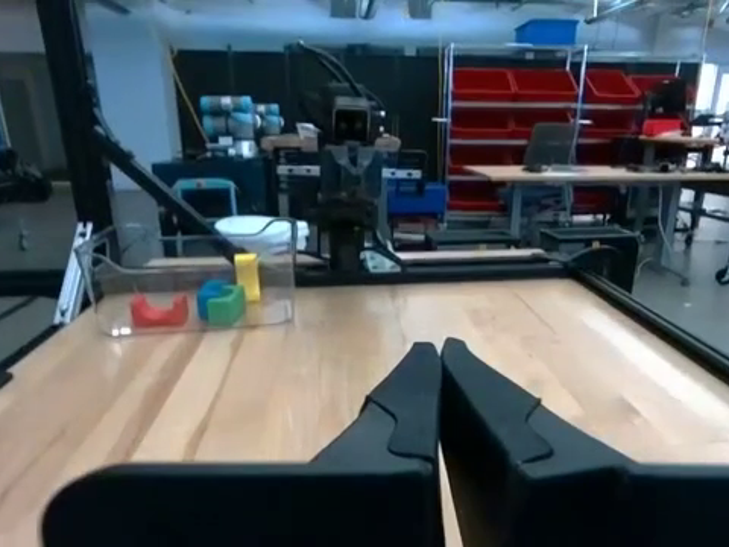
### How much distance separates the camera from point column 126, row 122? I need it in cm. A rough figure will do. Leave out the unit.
463

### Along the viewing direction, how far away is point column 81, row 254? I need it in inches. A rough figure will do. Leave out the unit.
26

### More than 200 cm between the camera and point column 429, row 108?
Yep.

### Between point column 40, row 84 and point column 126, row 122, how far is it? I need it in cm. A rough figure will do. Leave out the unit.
68

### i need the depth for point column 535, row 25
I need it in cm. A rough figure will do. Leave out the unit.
398

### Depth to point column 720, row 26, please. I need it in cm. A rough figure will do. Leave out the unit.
429

